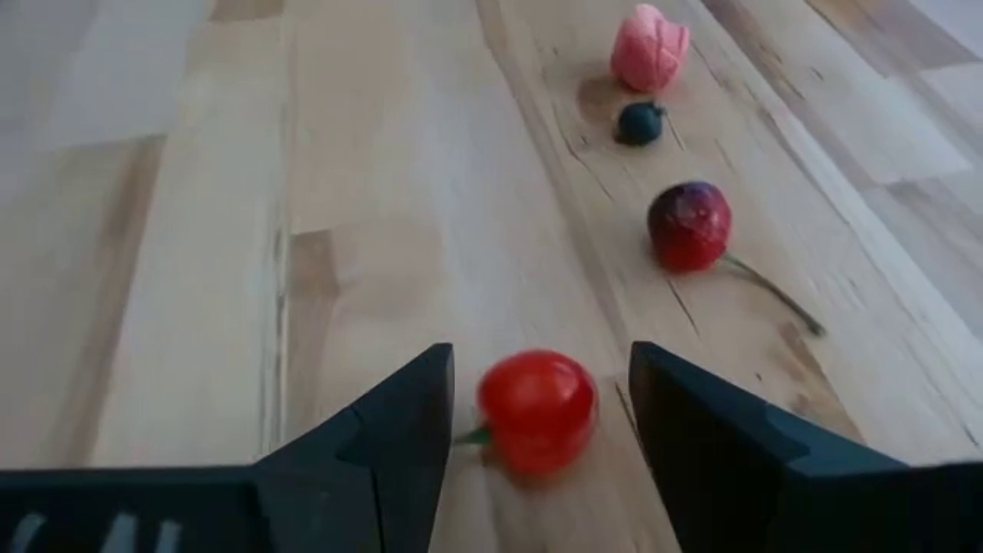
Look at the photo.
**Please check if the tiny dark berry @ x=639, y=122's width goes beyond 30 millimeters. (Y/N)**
N.

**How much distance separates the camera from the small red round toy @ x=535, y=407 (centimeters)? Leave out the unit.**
10.3

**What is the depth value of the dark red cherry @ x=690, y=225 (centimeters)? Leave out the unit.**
13.1

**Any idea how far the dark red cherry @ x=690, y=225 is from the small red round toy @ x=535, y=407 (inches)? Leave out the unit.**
2.6

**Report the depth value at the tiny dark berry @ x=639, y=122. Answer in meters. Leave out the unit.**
0.164

